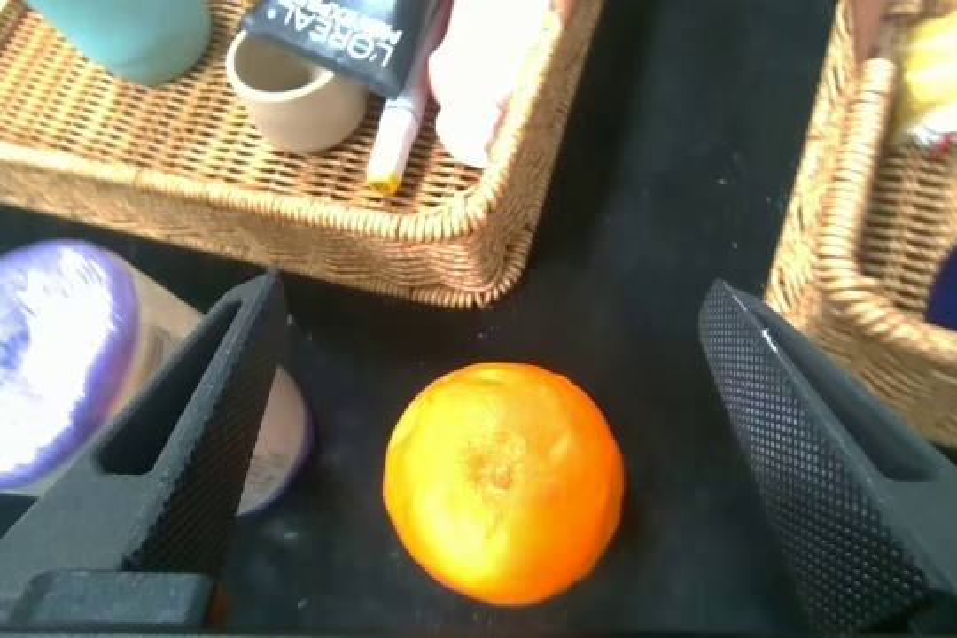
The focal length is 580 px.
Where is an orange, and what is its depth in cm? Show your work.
Location: (504, 479)
Endpoints: (491, 605), (515, 363)
Apparent size = sqrt((515 - 491)^2 + (605 - 363)^2) = 243 px
Physical size: about 6.6 cm
Distance from the camera = focal length * physical size / apparent size = 580 * 6.6 / 243 = 15.8 cm
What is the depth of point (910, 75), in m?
0.20
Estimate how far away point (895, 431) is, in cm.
8.3
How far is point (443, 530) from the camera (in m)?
0.15
